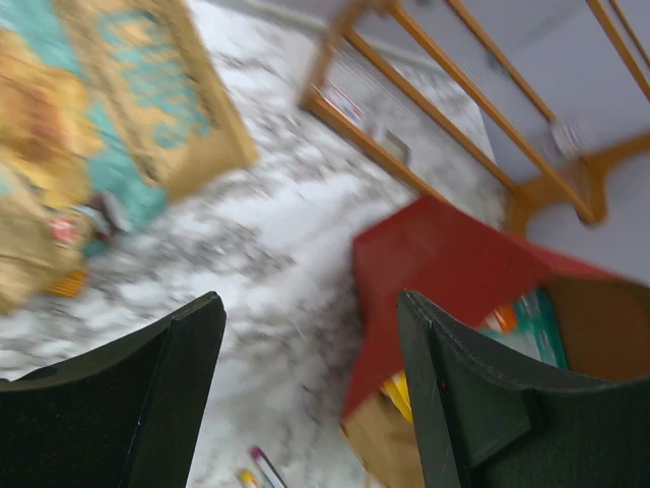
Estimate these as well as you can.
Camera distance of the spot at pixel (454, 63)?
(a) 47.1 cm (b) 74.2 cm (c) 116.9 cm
a
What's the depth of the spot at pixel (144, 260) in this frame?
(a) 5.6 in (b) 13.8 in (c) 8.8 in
b
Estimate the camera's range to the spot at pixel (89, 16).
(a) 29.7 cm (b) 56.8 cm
a
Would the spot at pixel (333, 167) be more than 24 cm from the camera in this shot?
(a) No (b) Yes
b
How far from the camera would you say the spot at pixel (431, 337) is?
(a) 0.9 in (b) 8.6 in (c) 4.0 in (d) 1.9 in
c
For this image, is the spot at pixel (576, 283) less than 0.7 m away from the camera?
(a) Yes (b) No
a
